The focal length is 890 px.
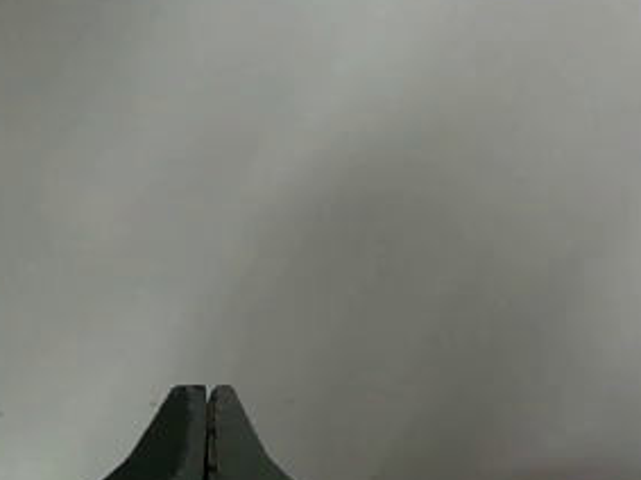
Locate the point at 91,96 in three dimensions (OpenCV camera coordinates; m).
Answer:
(-0.044, -0.028, 0.168)

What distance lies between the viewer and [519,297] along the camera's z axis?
21.0 cm

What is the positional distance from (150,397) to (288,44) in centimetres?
7.7

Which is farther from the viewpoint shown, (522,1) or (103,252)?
(522,1)

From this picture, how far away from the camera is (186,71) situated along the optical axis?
0.175 meters

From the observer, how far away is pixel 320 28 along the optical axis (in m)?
0.186

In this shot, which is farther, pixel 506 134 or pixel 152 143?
pixel 506 134

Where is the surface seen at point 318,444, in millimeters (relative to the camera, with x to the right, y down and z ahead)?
(-1, 45, 193)

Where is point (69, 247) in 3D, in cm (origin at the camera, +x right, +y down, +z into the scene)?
(-4.9, 0.2, 16.8)

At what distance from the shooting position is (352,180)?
0.191 metres

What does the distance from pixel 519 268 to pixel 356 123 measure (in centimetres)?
5.2

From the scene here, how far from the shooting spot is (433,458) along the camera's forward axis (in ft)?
0.671

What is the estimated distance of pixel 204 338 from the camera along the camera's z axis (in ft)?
0.592

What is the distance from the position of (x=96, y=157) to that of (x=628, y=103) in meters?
0.125

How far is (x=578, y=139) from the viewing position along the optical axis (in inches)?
8.39

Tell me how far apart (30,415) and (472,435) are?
0.331ft

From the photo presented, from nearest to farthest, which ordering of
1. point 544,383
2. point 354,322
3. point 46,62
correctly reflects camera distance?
point 46,62
point 354,322
point 544,383

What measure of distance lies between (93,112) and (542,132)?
0.101 m

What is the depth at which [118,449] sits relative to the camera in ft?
0.574

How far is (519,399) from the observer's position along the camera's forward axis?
0.698 feet

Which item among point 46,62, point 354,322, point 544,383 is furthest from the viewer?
point 544,383

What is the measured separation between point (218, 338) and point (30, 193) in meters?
0.048

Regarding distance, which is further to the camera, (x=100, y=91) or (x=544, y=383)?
(x=544, y=383)
